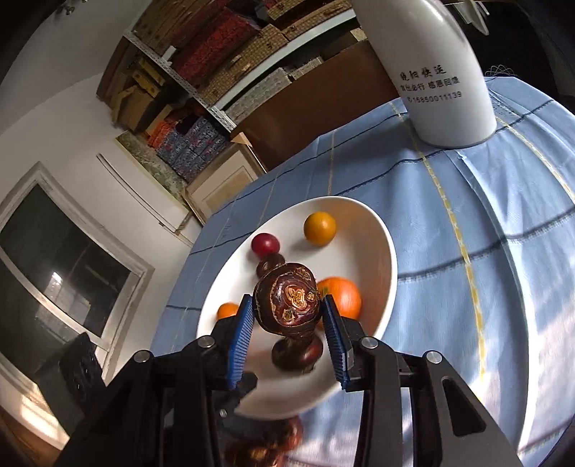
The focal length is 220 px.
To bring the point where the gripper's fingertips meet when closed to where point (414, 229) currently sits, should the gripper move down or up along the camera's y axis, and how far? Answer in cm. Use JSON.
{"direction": "up", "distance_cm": 5.2}

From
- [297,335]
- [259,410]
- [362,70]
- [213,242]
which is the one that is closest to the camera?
[297,335]

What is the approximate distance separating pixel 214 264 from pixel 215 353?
0.394 metres

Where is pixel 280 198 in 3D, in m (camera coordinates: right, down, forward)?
(-0.018, -0.094, 0.435)

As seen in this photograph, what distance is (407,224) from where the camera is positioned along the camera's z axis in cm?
20.0

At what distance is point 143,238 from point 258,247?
1246 mm

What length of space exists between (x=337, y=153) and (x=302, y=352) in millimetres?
367

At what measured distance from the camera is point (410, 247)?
0.184m

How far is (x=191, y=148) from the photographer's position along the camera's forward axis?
126.4 centimetres

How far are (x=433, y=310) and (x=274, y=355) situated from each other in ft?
0.427

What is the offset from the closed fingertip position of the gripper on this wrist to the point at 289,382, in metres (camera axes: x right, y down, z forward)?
(-0.001, 0.085, 0.040)

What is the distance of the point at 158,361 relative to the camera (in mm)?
65

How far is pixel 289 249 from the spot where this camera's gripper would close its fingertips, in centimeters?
16.6

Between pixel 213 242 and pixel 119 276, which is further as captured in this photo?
pixel 119 276

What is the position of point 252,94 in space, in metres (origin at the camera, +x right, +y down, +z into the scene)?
(-0.188, -0.775, 0.936)

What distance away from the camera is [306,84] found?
0.825 metres

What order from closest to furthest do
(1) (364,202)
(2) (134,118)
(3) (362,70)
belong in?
1. (1) (364,202)
2. (3) (362,70)
3. (2) (134,118)

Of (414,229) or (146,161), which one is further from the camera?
(146,161)

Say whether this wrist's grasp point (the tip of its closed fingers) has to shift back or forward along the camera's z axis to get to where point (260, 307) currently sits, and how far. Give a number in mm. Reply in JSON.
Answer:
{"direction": "back", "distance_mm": 19}

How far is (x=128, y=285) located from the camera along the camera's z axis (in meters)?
1.106

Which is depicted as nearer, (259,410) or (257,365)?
(259,410)

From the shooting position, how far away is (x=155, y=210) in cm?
126.8

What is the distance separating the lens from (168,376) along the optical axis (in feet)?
0.200

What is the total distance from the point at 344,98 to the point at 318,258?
3.044ft

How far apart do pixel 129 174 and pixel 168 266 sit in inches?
26.55

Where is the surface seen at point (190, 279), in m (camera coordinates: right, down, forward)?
(-0.234, 0.081, 0.485)

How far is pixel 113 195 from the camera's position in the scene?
1039 millimetres
